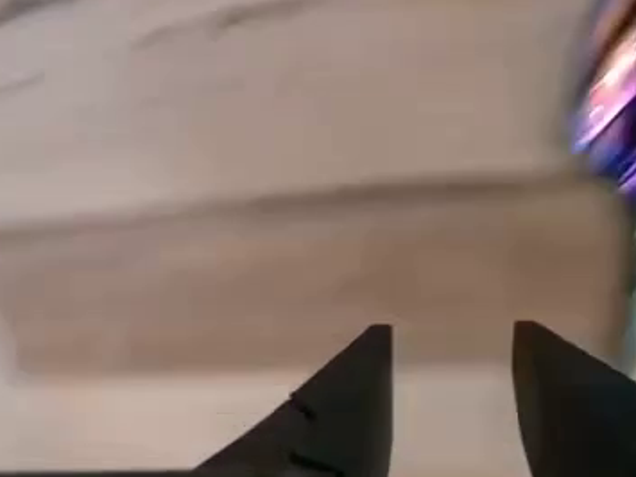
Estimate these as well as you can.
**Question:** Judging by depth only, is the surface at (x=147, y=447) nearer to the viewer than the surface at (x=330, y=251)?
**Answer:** No

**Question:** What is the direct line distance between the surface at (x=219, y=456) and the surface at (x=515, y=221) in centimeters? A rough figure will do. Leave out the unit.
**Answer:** 7

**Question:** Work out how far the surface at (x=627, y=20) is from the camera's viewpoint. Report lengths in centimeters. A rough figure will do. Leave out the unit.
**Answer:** 8

